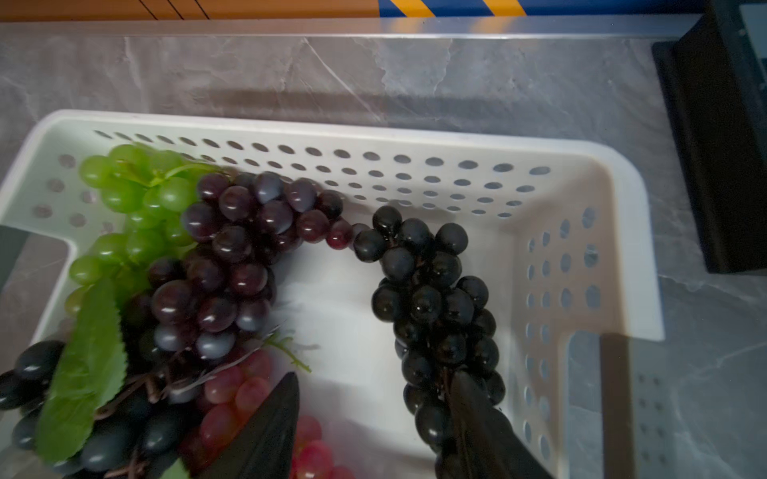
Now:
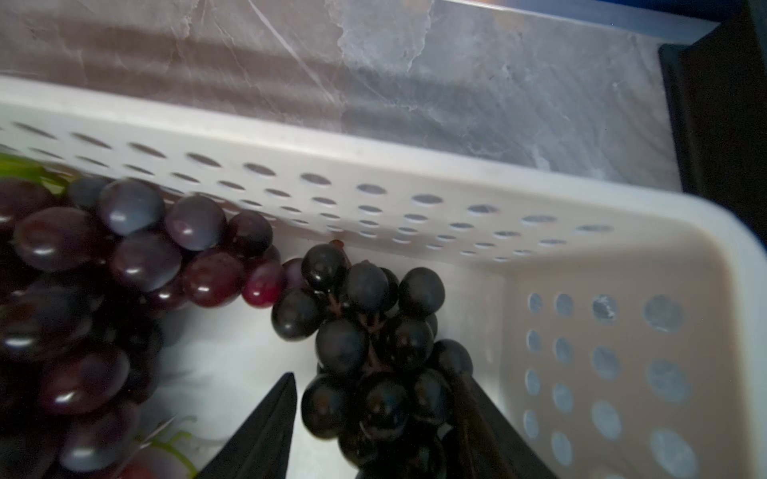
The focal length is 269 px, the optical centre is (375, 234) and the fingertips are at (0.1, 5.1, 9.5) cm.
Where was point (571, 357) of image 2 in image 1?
[549, 271]
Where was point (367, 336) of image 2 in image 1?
[415, 259]
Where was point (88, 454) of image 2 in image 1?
[249, 320]
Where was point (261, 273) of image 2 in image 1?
[338, 226]
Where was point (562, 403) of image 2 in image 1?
[545, 303]
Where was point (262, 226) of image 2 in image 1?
[337, 200]
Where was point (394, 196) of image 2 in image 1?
[415, 162]
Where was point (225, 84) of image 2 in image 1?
[307, 117]
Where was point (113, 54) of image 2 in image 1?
[240, 107]
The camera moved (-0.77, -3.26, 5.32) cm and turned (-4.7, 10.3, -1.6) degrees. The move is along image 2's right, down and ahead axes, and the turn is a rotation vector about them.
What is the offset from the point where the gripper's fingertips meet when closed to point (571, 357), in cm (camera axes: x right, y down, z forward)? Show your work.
Match in image 1: (549, 271)
Lens distortion: small
Without the rotation = (549, 271) rotated by (4.7, -10.3, 1.6) degrees = (485, 250)
Shift in y = 250 - 357 = -107 px
Pixels from centre = 250 - 234 = 16 px
Depth = (focal length · move down - pixels from centre · move ahead) / shift = (269 · (-3.26) - 16 · 5.32) / (-107) = (-876.94 - 85.12) / (-107) = -962.06 / (-107) = 9.0 cm
Right of the camera ≈ 6.6 cm
Down from the camera ≈ 3.9 cm
Offset = (right, down, depth) - fingertips = (6.6, 3.9, 9.0) - (0.1, 5.1, 9.5) = (6.5, -1.2, -0.5) cm
Is that point where the fingertips would close? no
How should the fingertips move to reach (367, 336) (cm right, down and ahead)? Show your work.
Match in image 1: (415, 259)
Lens distortion: small
Without the rotation = (415, 259) rotated by (4.7, -10.3, 1.6) degrees = (366, 237)
Shift in y = 237 - 336 = -99 px
Pixels from centre = 237 - 234 = 3 px
Depth = (focal length · move down - pixels from centre · move ahead) / shift = (269 · (-3.26) - 3 · 5.32) / (-99) = (-876.94 - 15.96) / (-99) = -892.9 / (-99) = 9.0 cm
Right of the camera ≈ -0.3 cm
Down from the camera ≈ 3.2 cm
Offset = (right, down, depth) - fingertips = (-0.3, 3.2, 9.0) - (0.1, 5.1, 9.5) = (-0.4, -1.9, -0.5) cm
Is that point where the fingertips would close? no
